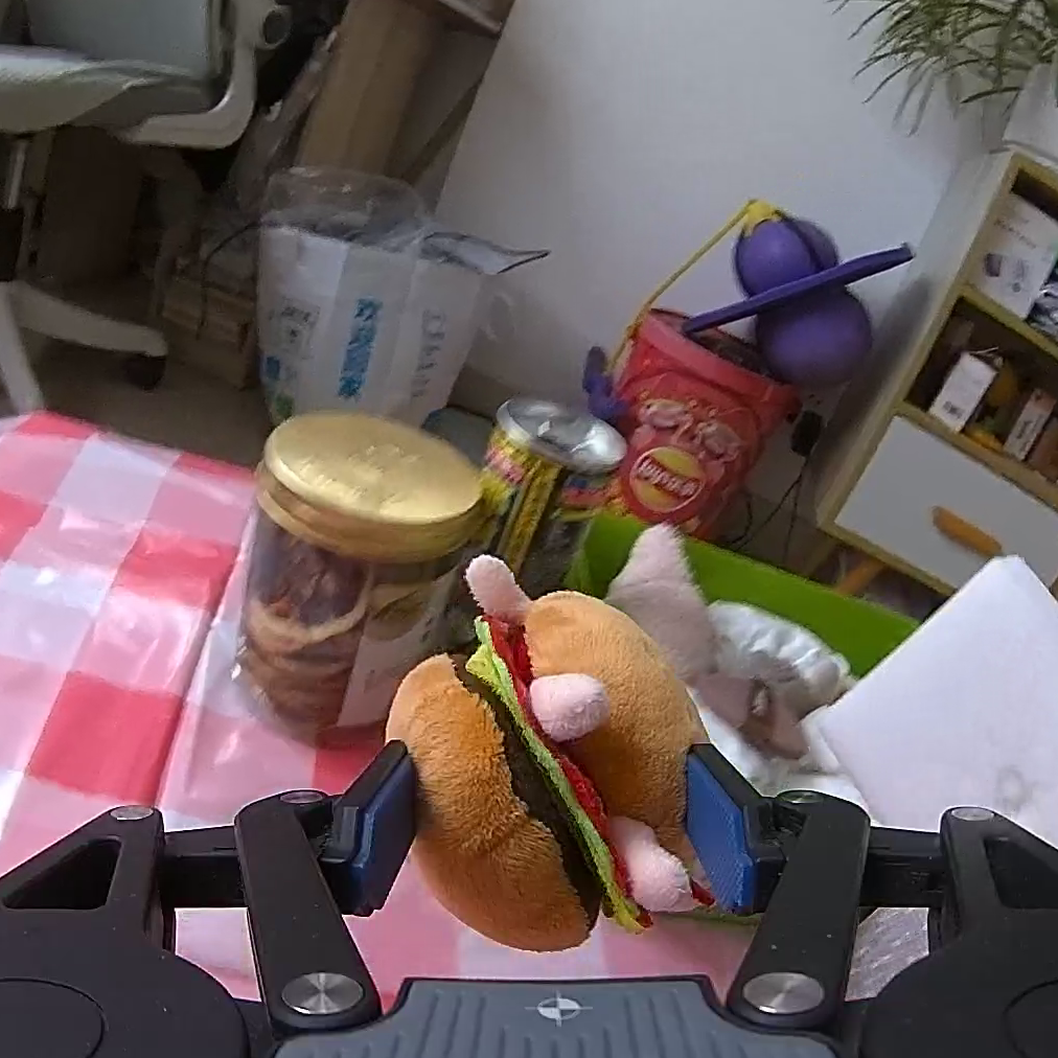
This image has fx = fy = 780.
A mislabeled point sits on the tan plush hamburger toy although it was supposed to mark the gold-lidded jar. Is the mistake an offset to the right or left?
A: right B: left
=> A
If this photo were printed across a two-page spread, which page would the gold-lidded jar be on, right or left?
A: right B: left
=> B
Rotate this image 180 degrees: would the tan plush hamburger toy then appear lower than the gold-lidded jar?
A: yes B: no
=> B
